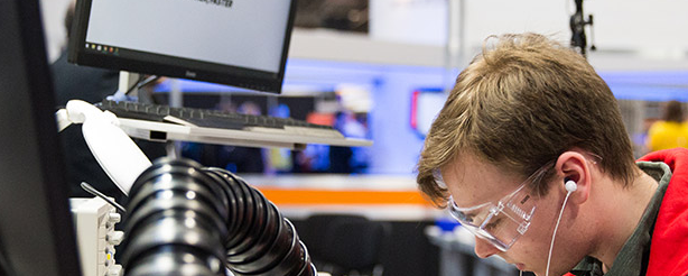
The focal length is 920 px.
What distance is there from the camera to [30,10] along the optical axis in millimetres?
653

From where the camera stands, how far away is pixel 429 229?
6.54 meters

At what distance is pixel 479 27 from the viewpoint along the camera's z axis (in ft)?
16.3

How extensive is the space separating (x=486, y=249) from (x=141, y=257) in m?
0.77

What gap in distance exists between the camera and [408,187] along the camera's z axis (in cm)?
703

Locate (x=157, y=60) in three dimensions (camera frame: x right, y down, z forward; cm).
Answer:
(-35, -15, 176)

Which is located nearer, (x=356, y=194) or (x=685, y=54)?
(x=685, y=54)

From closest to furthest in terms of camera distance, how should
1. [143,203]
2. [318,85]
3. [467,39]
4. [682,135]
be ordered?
[143,203], [467,39], [682,135], [318,85]

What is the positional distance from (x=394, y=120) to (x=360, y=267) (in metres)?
2.65

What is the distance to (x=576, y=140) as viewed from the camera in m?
1.17

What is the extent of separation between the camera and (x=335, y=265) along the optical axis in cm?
574

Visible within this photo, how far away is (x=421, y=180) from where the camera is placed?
4.32ft

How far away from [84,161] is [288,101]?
722 centimetres

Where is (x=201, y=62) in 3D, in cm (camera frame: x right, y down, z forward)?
(-29, -15, 187)

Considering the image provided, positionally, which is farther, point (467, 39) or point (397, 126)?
point (397, 126)

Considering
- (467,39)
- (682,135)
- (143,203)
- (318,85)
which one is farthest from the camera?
(318,85)

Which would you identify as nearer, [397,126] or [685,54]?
[685,54]

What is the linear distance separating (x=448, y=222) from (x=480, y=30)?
179 centimetres

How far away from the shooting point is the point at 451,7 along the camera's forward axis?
506 centimetres

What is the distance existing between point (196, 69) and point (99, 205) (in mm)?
451

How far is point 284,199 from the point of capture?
22.9ft

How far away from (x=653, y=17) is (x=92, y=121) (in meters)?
4.49

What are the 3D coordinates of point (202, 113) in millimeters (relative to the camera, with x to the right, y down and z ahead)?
(-254, -43, 1659)
